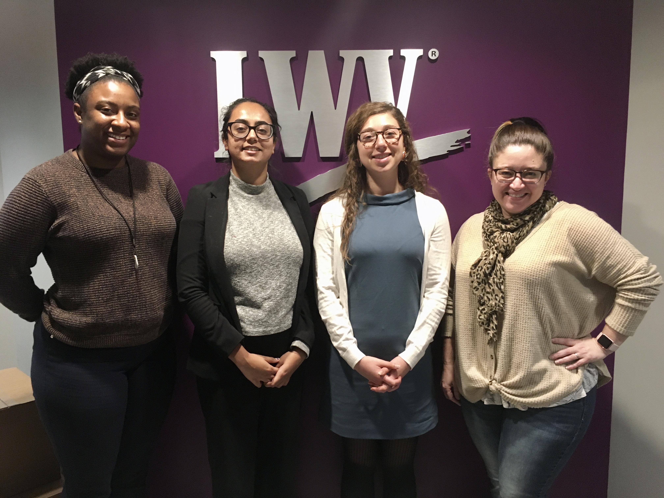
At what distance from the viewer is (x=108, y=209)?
57.2 inches

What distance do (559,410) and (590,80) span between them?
156 cm

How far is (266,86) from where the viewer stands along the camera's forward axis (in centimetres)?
200

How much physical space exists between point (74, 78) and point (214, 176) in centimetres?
70

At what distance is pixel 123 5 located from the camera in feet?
6.40

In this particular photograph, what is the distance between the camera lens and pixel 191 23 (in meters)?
1.96

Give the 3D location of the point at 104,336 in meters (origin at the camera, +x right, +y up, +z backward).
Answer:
(-0.81, -0.31, -1.48)

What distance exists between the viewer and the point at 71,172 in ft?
4.71

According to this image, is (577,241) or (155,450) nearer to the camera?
(577,241)

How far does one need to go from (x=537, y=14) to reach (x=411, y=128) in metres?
0.80

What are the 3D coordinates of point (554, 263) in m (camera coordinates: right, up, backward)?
(0.79, -0.05, -1.47)

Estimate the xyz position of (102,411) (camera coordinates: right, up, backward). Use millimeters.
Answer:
(-821, -581, -1479)

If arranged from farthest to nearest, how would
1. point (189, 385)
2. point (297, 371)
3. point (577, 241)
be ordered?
point (189, 385) > point (297, 371) > point (577, 241)

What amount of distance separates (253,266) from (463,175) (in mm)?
1160

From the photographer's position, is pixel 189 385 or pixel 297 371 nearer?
pixel 297 371

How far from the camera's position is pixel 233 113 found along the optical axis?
1.67 m

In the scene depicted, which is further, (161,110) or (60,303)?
(161,110)

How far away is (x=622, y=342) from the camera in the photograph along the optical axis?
1.59m

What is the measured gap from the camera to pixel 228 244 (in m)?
1.58

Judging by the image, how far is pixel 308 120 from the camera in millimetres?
2002

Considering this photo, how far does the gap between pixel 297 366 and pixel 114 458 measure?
76cm

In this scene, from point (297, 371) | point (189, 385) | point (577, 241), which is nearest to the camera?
point (577, 241)

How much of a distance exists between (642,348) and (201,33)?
2.63 m
